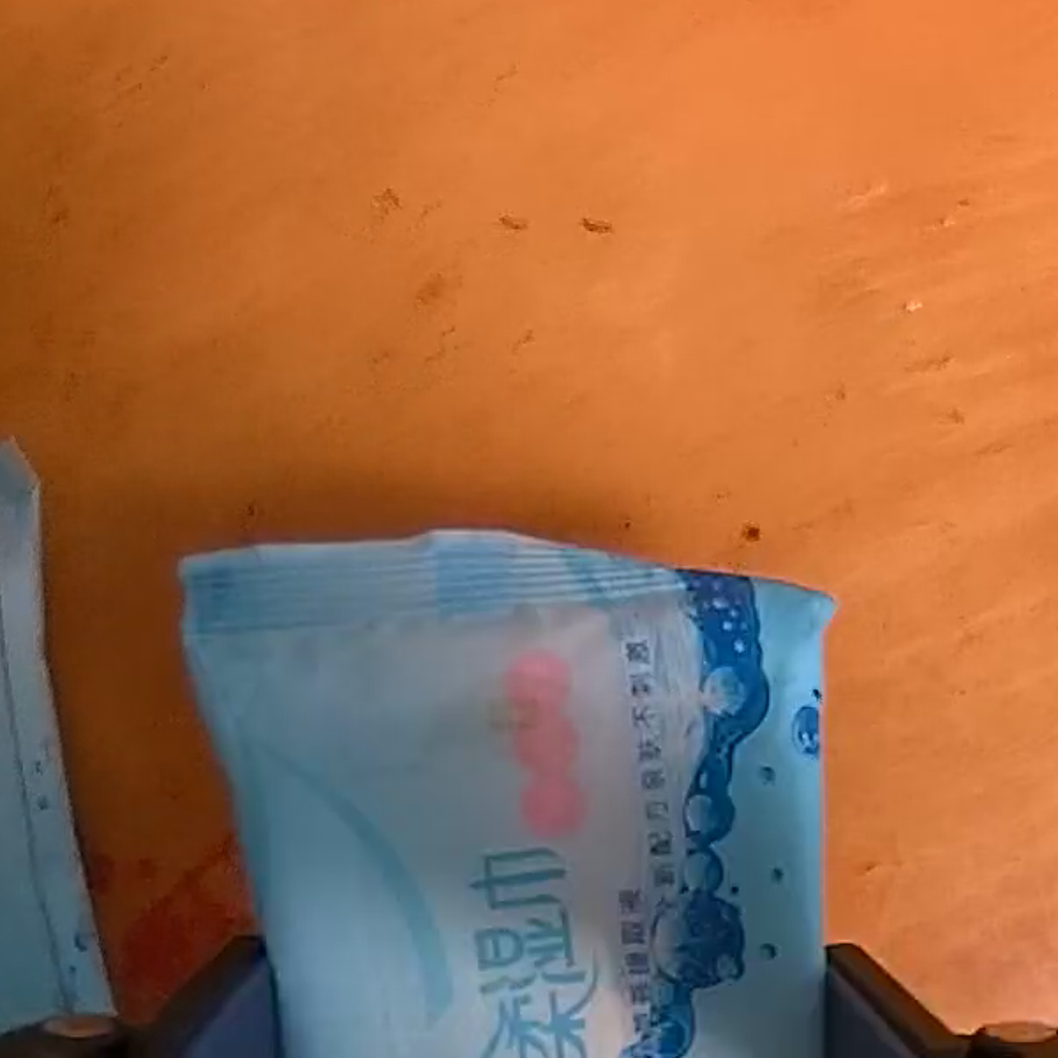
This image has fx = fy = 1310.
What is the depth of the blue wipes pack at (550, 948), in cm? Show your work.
Real span ≈ 5.6 cm
Opposite edges: (273, 968), (818, 929)
Apparent span = √((818 - 273)² + (968 - 929)²) = 546 px
Distance = focal length · real span / apparent span = 1310 · 5.6 / 546 = 13.4 cm
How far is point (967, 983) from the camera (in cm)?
18.5
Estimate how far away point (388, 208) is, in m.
0.199
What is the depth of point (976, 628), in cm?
18.8
